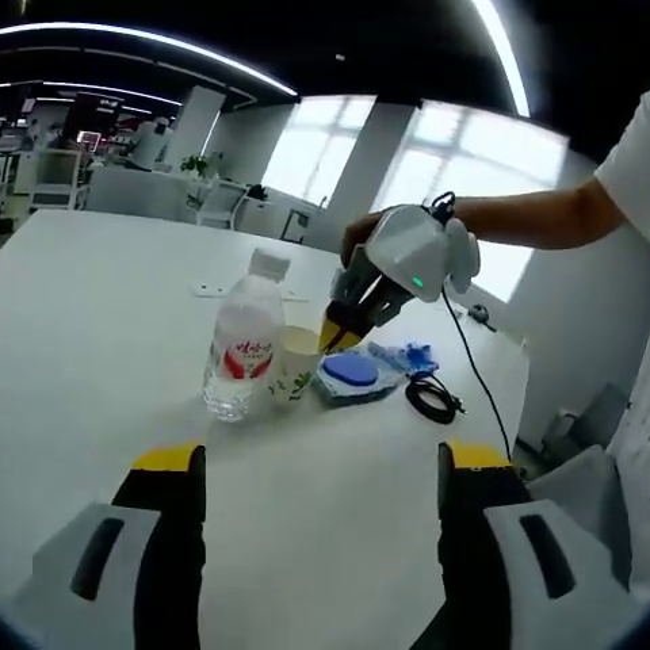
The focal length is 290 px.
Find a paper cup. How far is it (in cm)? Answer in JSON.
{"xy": [294, 366], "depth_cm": 30.1}
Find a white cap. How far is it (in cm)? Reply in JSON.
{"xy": [267, 264], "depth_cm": 22.2}
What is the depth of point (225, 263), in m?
0.711
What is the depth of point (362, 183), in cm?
303.8
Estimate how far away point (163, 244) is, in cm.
66.1
